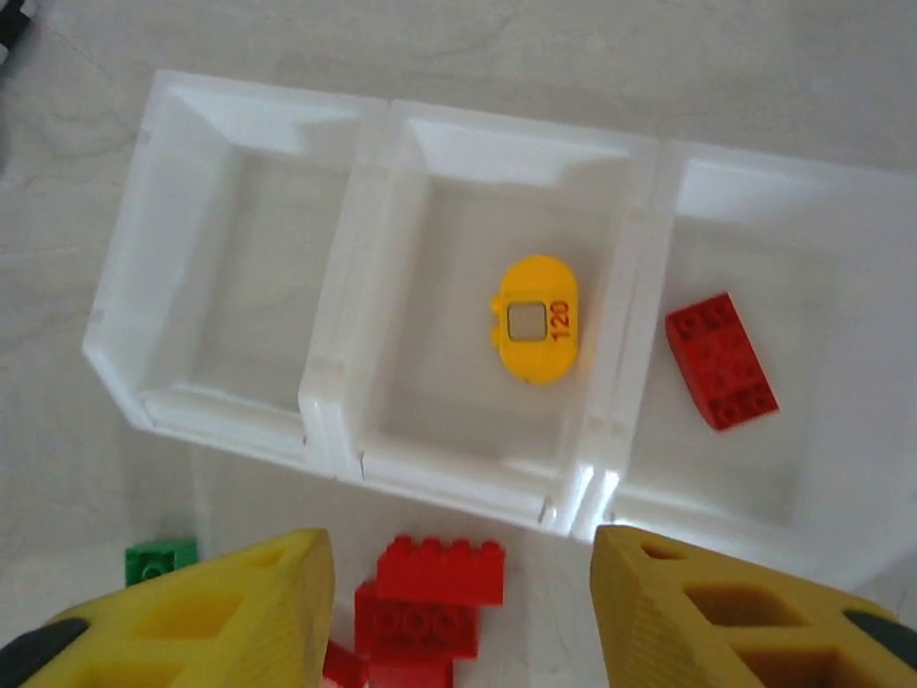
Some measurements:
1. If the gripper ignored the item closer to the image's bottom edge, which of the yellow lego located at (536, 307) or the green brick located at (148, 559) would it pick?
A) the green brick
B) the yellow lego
B
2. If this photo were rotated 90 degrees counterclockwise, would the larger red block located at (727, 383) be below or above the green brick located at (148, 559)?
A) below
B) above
B
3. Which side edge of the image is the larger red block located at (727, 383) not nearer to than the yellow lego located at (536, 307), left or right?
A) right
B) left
B
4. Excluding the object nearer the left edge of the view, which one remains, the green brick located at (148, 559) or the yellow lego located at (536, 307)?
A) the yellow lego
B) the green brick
A
